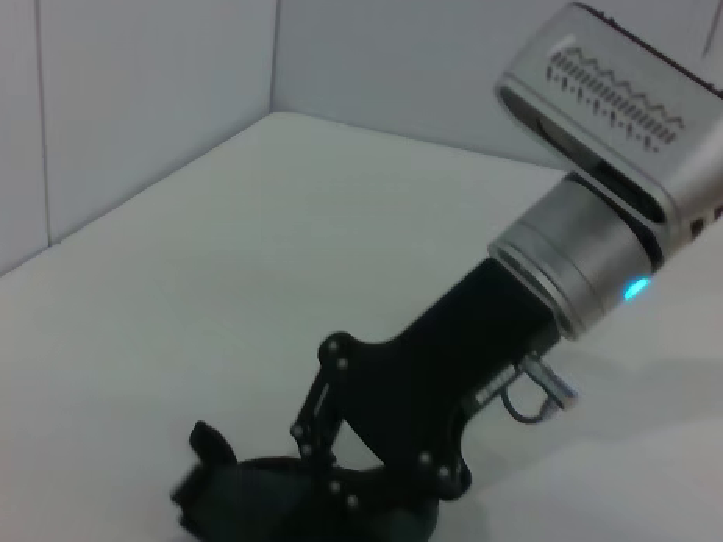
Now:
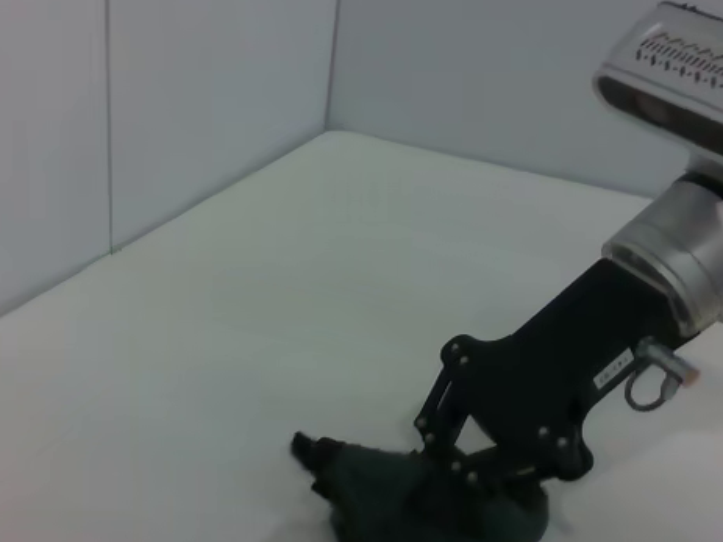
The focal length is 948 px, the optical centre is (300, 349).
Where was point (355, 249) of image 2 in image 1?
[302, 236]
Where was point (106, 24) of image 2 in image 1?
[36, 6]
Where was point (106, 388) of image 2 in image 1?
[46, 390]
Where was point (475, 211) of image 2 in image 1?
[423, 194]
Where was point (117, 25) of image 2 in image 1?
[47, 8]
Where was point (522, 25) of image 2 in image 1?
[467, 3]
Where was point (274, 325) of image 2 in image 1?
[220, 319]
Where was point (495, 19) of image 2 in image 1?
out of view
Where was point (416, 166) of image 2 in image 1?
[363, 147]
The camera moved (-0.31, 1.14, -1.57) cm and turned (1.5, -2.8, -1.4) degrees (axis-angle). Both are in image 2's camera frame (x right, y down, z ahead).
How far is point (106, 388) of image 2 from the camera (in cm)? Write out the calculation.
Match in image 1: (46, 390)
Lens distortion: small
Without the rotation = (46, 390) rotated by (-1.5, 2.8, 1.4) degrees = (94, 409)
Disparity in y = 409 - 388 = 21 px
Pixels from centre = 409 - 349 = 60 px
Depth = (focal length * move down - pixels from centre * move ahead) / disparity = (948 * 1.14 - 60 * (-1.57)) / 21 = (1080.72 - (-94.2)) / 21 = 1174.92 / 21 = 55.9 cm
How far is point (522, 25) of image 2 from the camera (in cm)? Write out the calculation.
Match in image 1: (467, 3)
Lens distortion: small
Without the rotation = (467, 3) rotated by (-1.5, 2.8, 1.4) degrees = (522, 32)
Disparity in y = 32 - 25 = 7 px, too small to triangulate
Depth ~ 89.1 cm
